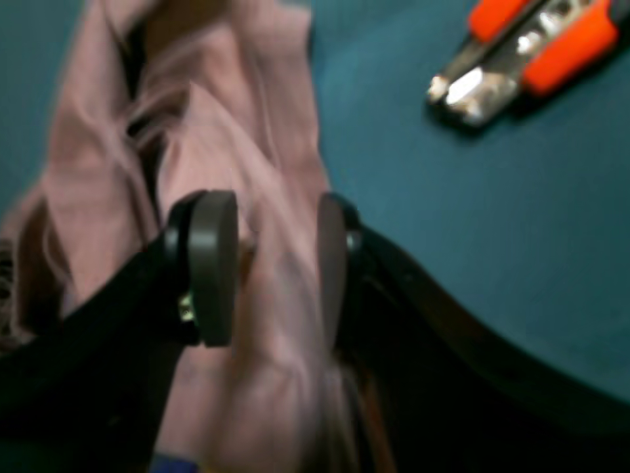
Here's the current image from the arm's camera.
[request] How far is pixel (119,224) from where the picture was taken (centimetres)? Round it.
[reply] Depth: 14 centimetres.
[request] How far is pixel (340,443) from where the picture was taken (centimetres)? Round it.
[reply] Depth: 14 centimetres.
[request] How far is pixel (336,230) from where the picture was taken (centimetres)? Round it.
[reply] Depth: 10 centimetres.
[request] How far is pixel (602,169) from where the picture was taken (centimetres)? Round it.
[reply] Depth: 10 centimetres.
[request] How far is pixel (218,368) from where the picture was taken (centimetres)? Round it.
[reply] Depth: 16 centimetres.
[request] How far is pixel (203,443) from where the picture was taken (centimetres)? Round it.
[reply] Depth: 17 centimetres.
